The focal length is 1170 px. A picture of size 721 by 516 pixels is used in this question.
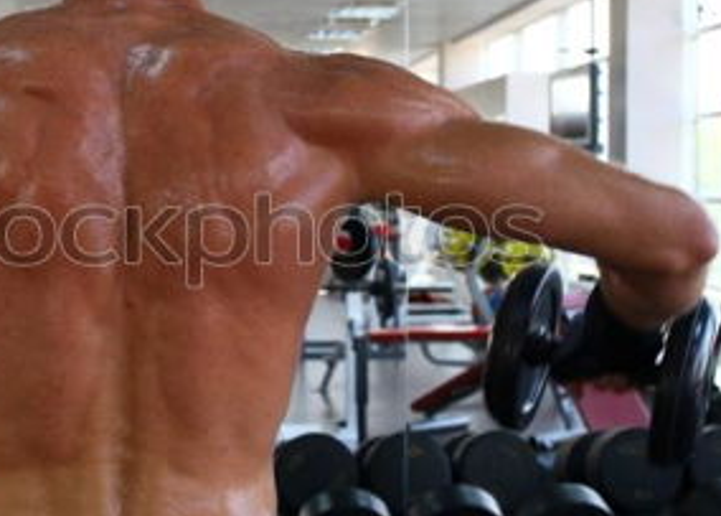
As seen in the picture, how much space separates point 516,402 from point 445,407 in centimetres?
429

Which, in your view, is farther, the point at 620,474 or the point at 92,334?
the point at 620,474

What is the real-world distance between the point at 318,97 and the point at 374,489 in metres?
1.82

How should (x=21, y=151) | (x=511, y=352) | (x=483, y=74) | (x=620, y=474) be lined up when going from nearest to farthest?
(x=21, y=151) → (x=511, y=352) → (x=620, y=474) → (x=483, y=74)

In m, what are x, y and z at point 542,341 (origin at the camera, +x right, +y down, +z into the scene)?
(0.18, 0.09, 1.25)

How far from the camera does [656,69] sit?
5.99 m

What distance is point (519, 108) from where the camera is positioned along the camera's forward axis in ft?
18.8

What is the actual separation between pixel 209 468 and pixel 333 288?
679 cm

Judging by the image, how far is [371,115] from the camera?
100cm

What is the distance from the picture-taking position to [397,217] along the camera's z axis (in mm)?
7101

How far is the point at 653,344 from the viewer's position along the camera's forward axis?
1207 mm

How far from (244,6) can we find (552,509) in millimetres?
4186

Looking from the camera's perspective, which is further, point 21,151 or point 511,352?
point 511,352

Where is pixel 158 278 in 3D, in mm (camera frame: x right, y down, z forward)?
(-167, 17, 961)

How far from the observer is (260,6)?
6131 millimetres

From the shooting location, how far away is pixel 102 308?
0.96 m

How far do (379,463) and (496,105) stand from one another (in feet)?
10.8

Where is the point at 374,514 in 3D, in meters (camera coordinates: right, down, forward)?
(0.02, 0.51, 2.36)

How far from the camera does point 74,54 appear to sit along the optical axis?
98cm

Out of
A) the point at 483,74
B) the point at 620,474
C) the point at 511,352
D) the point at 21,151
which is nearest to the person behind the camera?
the point at 21,151

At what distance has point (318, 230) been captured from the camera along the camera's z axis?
1.01 m

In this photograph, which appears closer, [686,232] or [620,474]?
[686,232]

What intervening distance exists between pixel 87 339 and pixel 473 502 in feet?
5.14
